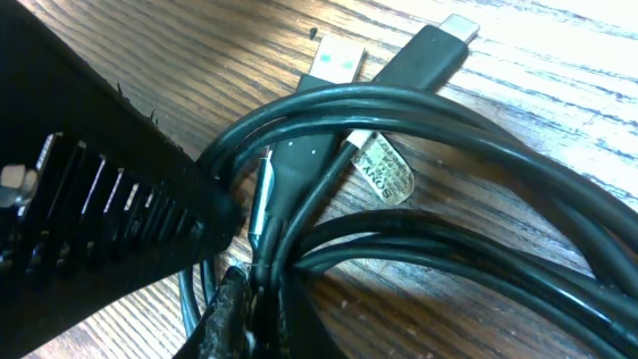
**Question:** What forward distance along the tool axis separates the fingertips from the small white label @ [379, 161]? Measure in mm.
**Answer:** 10mm

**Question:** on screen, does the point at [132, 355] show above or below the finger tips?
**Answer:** Below

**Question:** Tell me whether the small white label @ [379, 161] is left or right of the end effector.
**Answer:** Right

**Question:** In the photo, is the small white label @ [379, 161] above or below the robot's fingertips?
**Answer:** Above

